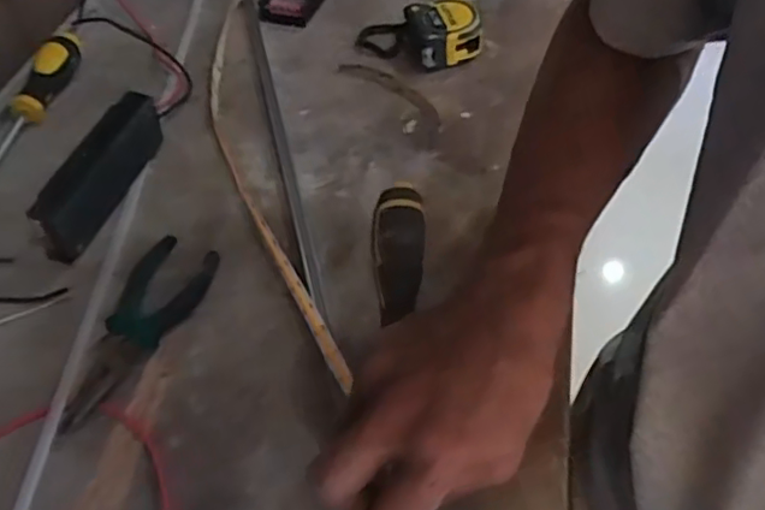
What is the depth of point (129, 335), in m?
0.461
